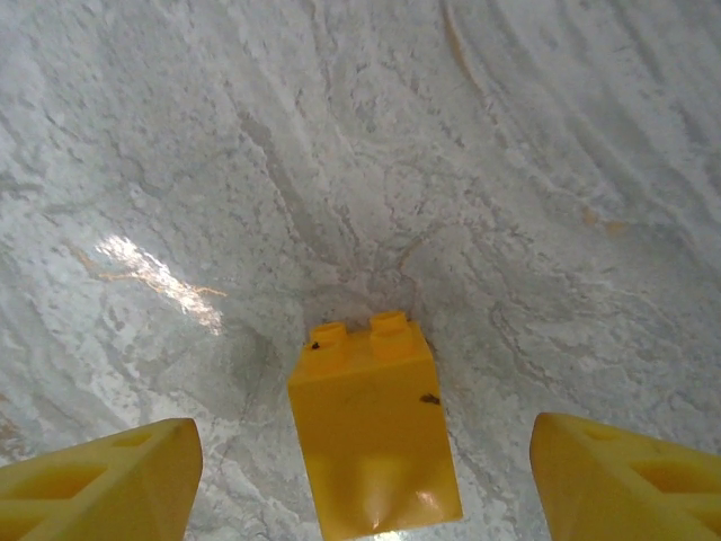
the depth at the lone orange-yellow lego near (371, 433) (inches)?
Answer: Its depth is about 3.7 in.
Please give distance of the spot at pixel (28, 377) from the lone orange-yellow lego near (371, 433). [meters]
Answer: Somewhere around 0.105 m.
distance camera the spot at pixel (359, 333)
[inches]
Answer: Maybe 4.7 in.
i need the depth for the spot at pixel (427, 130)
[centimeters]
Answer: 11.6 cm from the camera.
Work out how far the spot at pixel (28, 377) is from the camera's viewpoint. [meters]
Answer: It's about 0.127 m away.
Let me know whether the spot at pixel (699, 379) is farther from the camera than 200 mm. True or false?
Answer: False.
